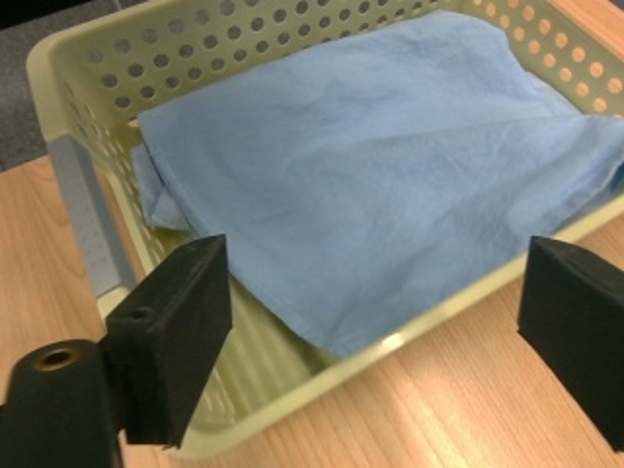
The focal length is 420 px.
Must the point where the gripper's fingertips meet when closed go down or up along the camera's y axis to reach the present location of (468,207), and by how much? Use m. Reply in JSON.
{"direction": "up", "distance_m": 0.022}

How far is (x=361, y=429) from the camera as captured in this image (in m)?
0.199

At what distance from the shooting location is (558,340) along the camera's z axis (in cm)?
8.1

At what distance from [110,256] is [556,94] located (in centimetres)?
27.1

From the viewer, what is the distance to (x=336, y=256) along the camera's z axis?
0.219 meters

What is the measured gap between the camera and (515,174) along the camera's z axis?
0.672ft

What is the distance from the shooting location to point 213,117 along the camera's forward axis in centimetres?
25.4

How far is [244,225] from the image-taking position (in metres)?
0.234

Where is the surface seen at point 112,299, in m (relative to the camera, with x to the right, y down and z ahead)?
(-0.068, 0.022, 0.149)

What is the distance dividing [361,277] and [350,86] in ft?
0.398

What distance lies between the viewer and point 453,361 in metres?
0.209

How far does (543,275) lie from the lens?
8.6 centimetres

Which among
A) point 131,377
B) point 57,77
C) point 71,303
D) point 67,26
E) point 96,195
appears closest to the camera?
point 131,377

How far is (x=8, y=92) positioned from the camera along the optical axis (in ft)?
3.937

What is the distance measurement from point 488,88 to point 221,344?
0.795ft

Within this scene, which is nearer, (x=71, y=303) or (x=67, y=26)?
(x=71, y=303)

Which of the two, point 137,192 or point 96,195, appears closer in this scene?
point 96,195

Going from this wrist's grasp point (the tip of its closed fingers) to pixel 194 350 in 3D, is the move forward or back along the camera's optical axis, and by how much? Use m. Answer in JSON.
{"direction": "back", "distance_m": 0.033}

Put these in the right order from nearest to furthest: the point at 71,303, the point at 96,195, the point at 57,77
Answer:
the point at 96,195 → the point at 57,77 → the point at 71,303

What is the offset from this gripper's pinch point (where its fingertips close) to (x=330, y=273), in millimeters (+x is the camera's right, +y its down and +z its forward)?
(-6, 12, 105)

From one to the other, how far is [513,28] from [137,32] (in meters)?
0.236

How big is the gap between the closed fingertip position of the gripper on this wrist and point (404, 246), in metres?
0.105

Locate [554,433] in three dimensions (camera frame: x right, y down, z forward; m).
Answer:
(0.114, 0.094, 0.191)

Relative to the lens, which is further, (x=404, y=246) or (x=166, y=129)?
(x=166, y=129)

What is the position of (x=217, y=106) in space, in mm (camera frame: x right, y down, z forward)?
(-56, -76, 256)

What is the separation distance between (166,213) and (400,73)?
0.544 feet

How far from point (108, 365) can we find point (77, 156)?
0.460 feet
